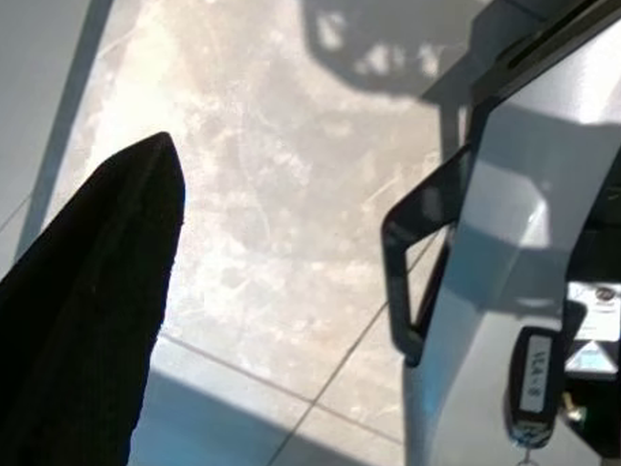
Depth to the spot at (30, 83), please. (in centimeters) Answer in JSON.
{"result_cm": 76.1}
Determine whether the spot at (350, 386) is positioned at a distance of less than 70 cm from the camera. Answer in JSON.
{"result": false}
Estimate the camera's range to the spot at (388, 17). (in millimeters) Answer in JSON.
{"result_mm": 807}
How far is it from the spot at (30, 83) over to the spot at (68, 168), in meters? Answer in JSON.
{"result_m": 0.265}
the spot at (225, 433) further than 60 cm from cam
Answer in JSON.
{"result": true}
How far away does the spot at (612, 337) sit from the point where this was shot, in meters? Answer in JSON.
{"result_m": 0.690}
